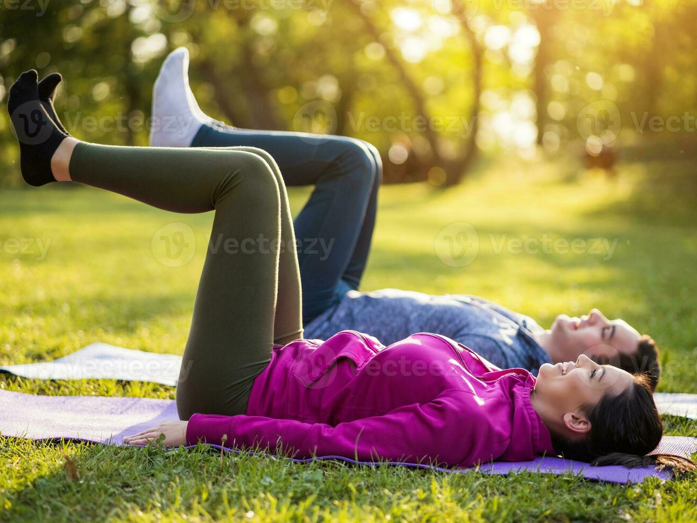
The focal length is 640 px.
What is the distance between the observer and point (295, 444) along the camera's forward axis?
2.07m

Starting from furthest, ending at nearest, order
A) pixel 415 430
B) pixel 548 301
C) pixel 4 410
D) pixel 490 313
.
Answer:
pixel 548 301, pixel 490 313, pixel 4 410, pixel 415 430

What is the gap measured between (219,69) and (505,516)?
23.1 meters

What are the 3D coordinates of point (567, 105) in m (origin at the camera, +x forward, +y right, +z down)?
(35.12, 12.02, -8.55)

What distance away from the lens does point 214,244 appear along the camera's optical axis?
2.15m

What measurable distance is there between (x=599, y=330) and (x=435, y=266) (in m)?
5.07

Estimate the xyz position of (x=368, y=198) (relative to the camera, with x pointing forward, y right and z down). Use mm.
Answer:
(3175, 98, -314)

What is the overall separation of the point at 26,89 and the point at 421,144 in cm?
3029

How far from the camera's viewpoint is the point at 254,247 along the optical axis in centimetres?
213

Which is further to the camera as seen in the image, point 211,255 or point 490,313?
point 490,313

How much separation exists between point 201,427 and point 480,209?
1529cm

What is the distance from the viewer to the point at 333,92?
30848mm

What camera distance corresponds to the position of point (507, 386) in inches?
88.0

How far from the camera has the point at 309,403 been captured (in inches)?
85.8

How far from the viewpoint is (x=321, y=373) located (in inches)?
86.1

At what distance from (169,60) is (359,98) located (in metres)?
29.8

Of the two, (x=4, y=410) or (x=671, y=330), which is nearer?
(x=4, y=410)

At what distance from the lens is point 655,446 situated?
2.17 meters

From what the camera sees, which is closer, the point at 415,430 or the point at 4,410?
the point at 415,430

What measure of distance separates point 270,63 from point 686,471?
24.6m

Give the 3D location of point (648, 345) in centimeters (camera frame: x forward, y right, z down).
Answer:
(288, 135, 38)

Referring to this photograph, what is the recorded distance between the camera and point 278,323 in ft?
8.10

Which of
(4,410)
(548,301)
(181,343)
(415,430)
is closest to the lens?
(415,430)
